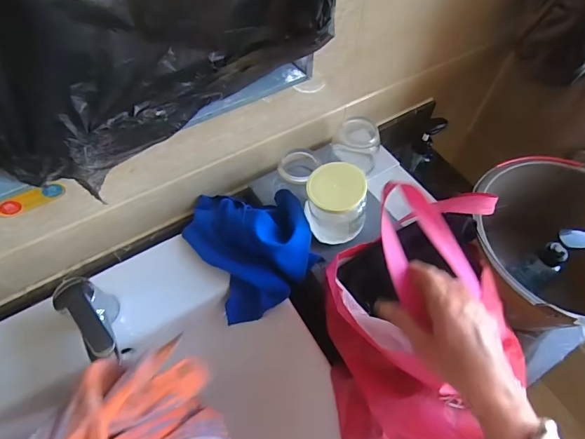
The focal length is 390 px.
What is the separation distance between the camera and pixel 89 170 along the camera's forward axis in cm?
43.6

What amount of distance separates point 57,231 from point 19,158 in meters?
0.181

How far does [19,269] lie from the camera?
0.563 metres

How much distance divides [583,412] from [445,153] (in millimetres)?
853

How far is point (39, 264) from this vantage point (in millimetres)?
582

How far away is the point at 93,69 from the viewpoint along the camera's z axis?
1.224 feet

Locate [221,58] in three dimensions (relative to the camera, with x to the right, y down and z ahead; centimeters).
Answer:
(-8.2, -18.4, 45.0)

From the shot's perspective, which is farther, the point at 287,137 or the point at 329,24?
the point at 287,137

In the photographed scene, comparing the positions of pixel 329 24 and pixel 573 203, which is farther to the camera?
pixel 573 203

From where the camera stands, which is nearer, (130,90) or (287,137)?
(130,90)

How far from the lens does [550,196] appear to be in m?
0.710

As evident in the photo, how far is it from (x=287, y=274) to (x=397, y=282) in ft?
0.576

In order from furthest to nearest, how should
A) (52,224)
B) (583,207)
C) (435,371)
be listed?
(583,207), (52,224), (435,371)

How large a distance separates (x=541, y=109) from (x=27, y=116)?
762mm

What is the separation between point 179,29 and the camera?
39.9 centimetres

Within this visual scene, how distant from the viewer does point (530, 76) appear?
26.58 inches

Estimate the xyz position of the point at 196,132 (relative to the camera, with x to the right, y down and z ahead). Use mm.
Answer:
(-137, -123, 556)

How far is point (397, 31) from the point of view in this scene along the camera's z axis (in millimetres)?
619

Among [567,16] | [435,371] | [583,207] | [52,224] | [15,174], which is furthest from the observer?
[583,207]

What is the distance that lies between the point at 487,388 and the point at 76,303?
423 mm

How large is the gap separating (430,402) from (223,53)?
45.4 centimetres

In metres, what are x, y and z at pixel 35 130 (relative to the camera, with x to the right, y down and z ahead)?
(-0.252, -0.087, 0.385)

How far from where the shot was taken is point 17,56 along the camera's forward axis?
324 millimetres
